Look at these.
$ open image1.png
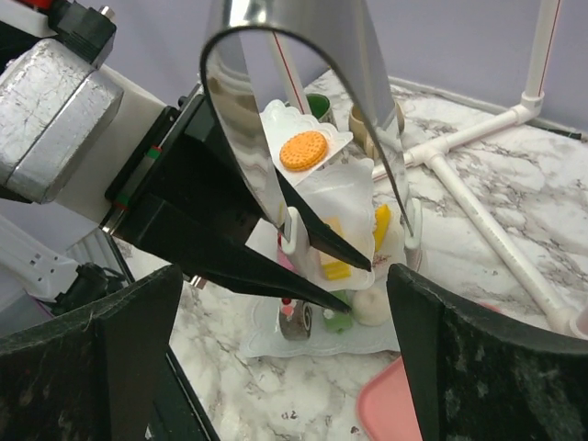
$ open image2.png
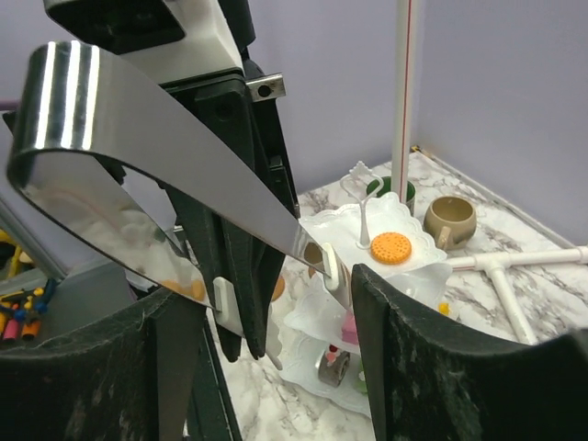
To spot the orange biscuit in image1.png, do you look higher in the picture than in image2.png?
yes
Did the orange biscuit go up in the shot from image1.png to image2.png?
no
